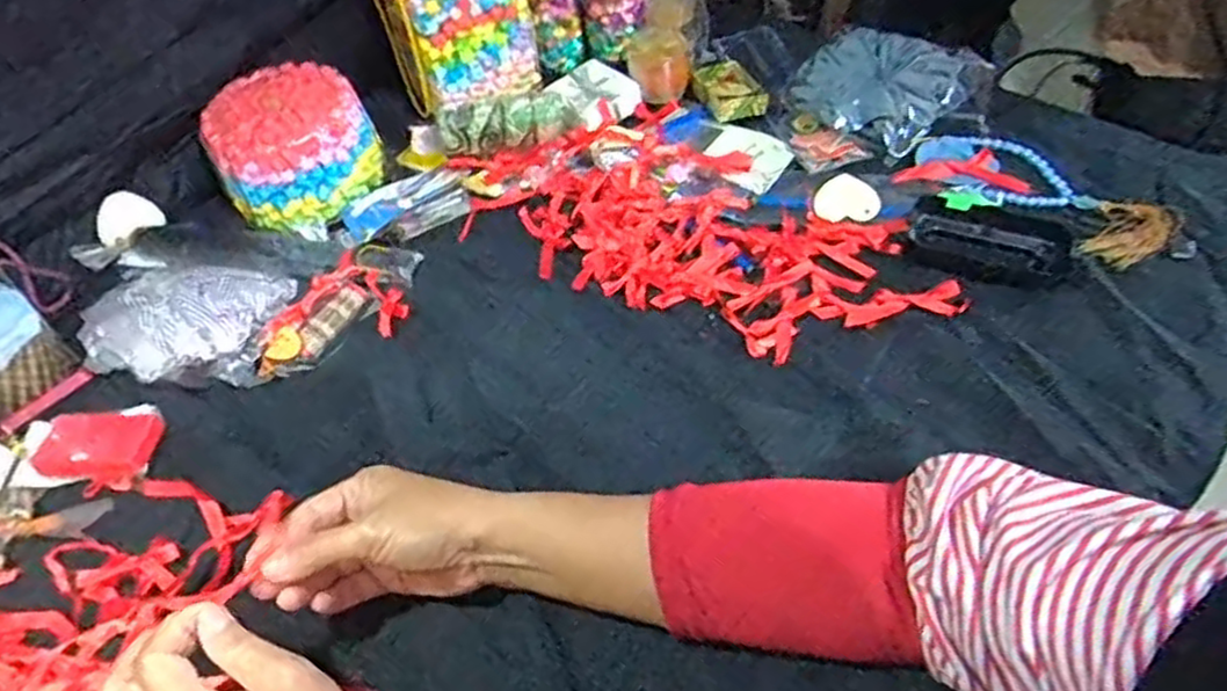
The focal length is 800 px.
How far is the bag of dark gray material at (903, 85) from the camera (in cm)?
67.3
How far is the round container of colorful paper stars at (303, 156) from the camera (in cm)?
65.0
